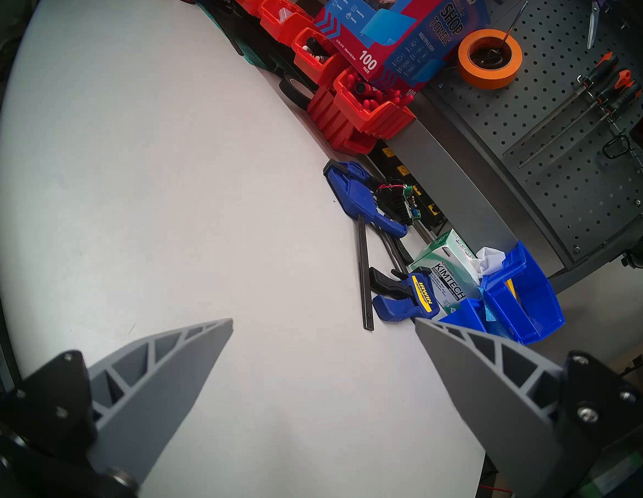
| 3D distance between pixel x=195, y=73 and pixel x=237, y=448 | 19.3 inches |
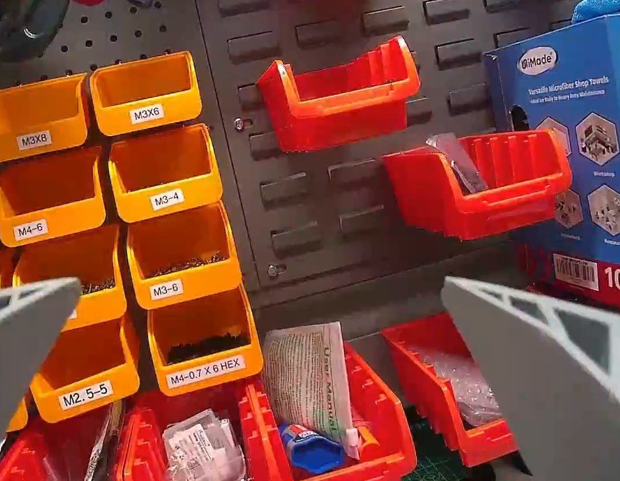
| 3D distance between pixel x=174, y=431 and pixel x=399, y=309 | 10.1 inches |
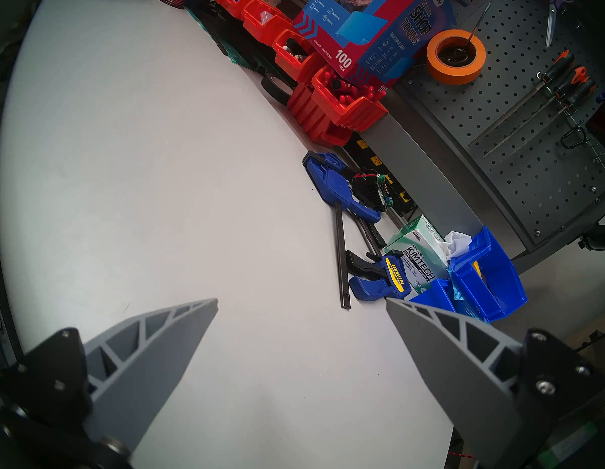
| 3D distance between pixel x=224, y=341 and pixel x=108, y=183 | 6.5 inches |
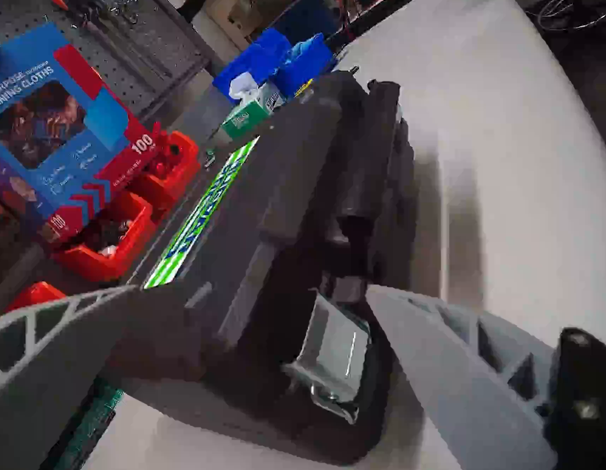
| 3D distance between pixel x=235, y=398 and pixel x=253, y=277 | 1.8 inches |
